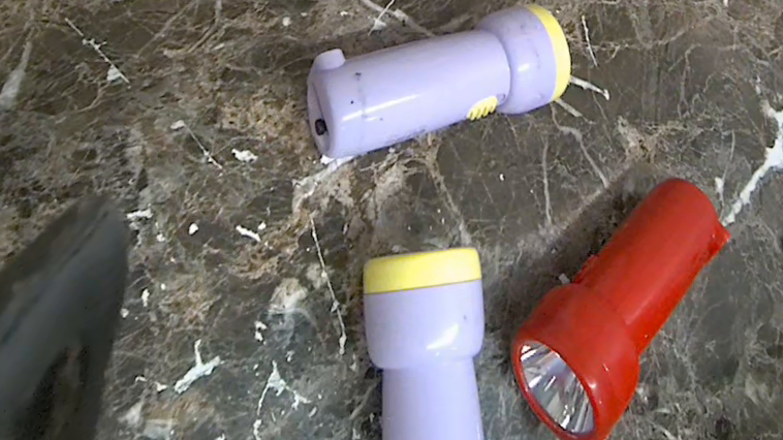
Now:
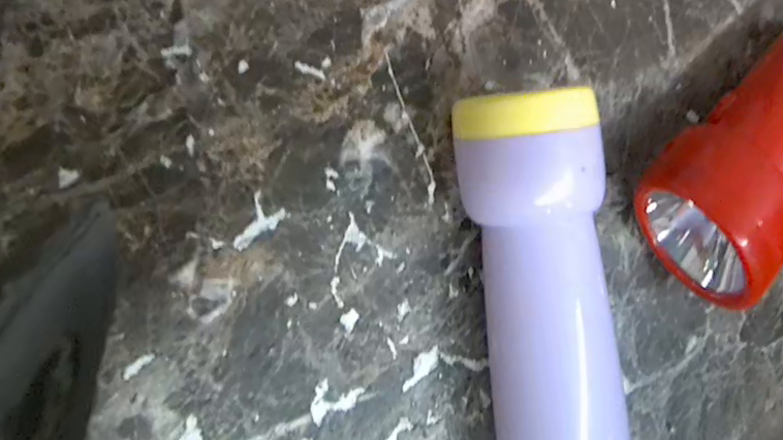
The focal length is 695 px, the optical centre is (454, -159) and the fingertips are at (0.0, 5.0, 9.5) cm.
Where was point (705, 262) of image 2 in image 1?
[564, 407]
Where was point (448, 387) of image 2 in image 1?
out of view
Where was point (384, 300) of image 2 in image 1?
out of view
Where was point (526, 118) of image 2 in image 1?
[423, 273]
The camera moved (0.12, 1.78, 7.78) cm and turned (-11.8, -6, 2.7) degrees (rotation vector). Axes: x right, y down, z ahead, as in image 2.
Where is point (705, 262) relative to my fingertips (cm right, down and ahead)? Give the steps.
Match in image 1: (564, 407)
Lens distortion: small
Corrected for the turn = (564, 407) rotated by (11.8, 6, -2.7) degrees = (642, 203)
Parallax in x = 642 - 705 = -63 px
Pixels from centre = 642 - 454 = 188 px
Depth = (focal length * move right - pixels from centre * move ahead) / parallax = (695 * 0.12 - 188 * 7.78) / (-63) = (83.4 - 1462.64) / (-63) = -1379.24 / (-63) = 21.9 cm
Right of the camera ≈ 7.9 cm
Down from the camera ≈ 12.5 cm
From the fingertips = (right, down, depth) - fingertips = (7.9, 12.5, 21.9) - (0.0, 5.0, 9.5) = (7.9, 7.5, 12.4) cm
Would closing now pinch that exact spot? no
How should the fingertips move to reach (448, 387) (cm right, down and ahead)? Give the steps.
Match in image 1: out of view, so can't triangulate
Depth ≈ 20.4 cm
Right of the camera ≈ -0.2 cm
Down from the camera ≈ 15.0 cm
From the fingertips = (right, down, depth) - fingertips = (-0.2, 15.0, 20.4) - (0.0, 5.0, 9.5) = (-0.2, 10.0, 10.9) cm
Would closing now pinch that exact spot? no
